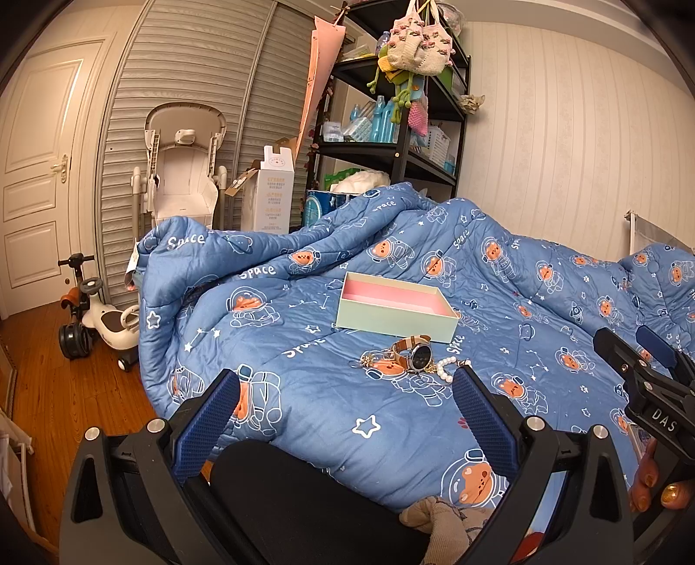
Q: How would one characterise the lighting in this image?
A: Bright, even indoor lighting
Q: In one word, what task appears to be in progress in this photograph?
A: Tidying
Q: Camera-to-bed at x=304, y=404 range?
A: 25.9 centimetres
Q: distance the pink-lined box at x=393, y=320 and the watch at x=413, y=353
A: 9.0 centimetres
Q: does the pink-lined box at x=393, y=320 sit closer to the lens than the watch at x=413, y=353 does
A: no
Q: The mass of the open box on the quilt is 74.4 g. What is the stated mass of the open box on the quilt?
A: The stated mass of the open box is 74.4 g.
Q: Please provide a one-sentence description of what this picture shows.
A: Black gripper jaws with blue pads are positioned over a bed with a blue space-themed quilt, on which an open box lies beside a watch and some jewellery, with shelving and a child's high chair in the background.
